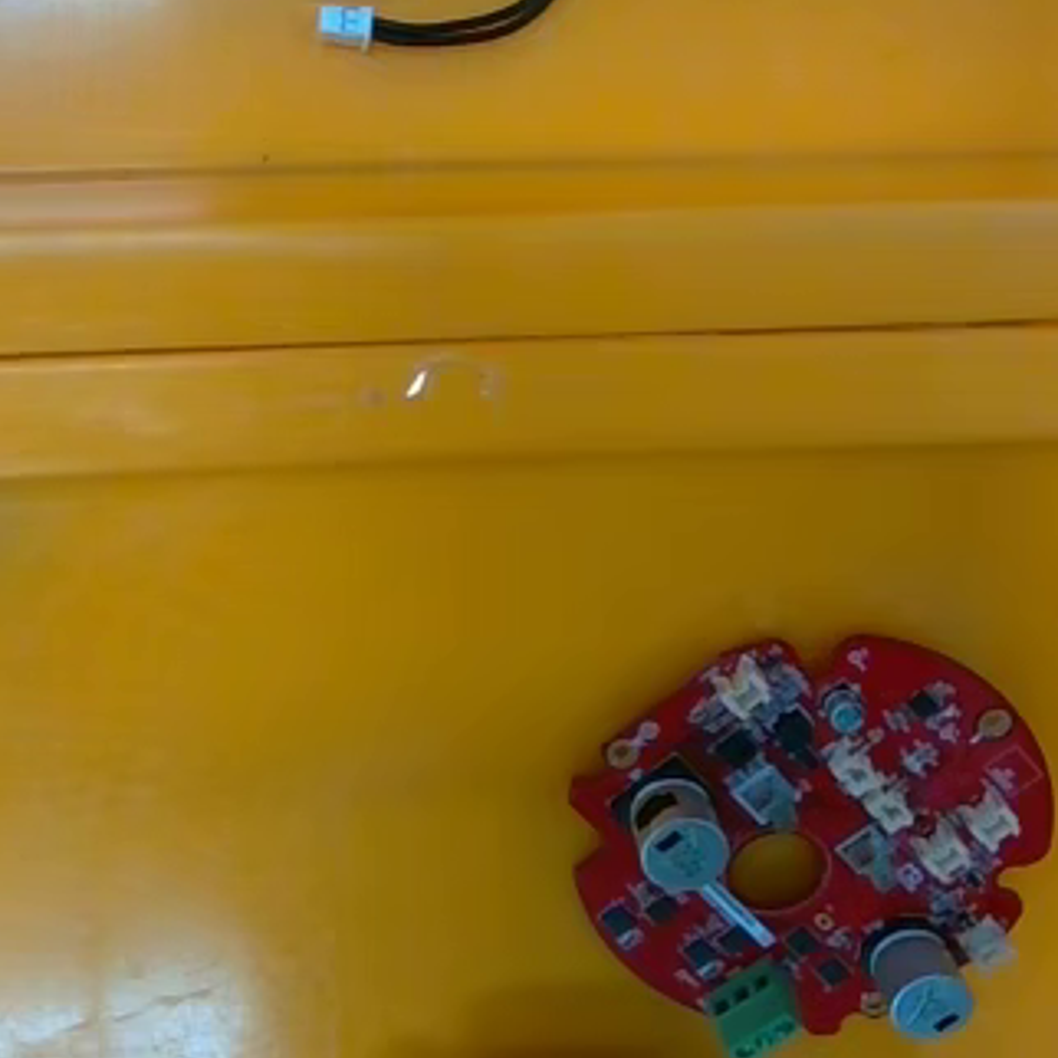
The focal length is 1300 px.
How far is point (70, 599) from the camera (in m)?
0.236
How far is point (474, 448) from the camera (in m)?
0.166
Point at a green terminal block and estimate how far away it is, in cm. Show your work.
Pixel: (750, 1013)
Endpoints: (720, 1032), (791, 991)
Span in the image = √((791 − 720)² + (1032 − 991)²) = 82 px
Actual span ≈ 1.7 cm
Distance from the camera = focal length × actual span ÷ span in the image = 1300 × 1.7 ÷ 82 = 27.0 cm
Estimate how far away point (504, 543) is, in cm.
23.7
